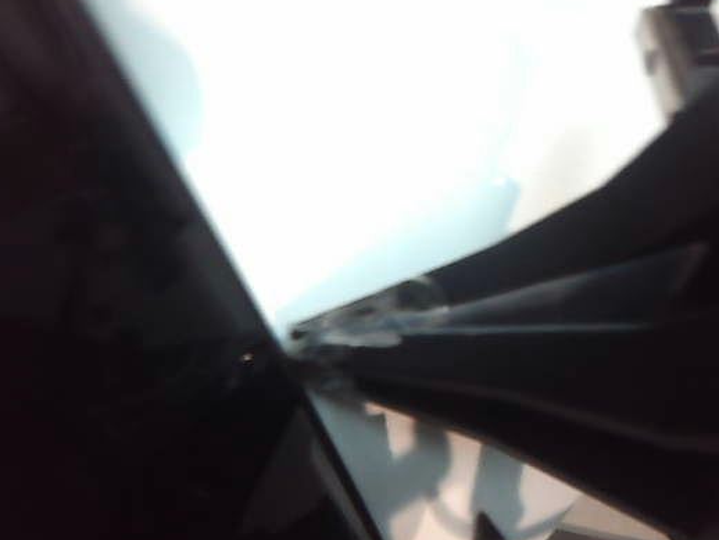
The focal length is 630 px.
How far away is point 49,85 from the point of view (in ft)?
0.292

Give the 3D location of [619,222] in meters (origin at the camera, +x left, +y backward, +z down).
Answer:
(-0.041, -0.097, -0.007)

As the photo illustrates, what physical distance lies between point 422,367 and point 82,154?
5.8 centimetres

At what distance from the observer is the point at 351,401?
0.124 m

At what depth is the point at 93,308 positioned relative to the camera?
0.302 feet

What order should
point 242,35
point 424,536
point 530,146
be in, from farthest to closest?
1. point 530,146
2. point 424,536
3. point 242,35

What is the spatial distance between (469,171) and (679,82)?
5.0cm

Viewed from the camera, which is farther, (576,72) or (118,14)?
(576,72)

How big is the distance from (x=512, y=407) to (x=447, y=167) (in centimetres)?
6.1

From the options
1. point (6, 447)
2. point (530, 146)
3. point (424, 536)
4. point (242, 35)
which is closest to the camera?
point (6, 447)

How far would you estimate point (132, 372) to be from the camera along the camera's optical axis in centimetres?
9.5

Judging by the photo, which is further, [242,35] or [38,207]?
[242,35]

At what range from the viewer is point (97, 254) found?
0.303ft

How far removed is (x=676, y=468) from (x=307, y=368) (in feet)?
0.228

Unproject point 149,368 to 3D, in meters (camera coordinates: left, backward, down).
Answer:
(0.031, -0.096, 0.015)

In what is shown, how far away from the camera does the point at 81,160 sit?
0.091m

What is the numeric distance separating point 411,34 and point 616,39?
0.307 feet

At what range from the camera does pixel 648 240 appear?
0.305ft

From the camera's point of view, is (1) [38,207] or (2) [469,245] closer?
(1) [38,207]

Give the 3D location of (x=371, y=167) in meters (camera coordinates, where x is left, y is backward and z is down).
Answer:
(-0.002, -0.131, -0.021)

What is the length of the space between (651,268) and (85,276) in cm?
8.3

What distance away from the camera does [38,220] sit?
0.288 ft

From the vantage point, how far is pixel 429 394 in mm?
109
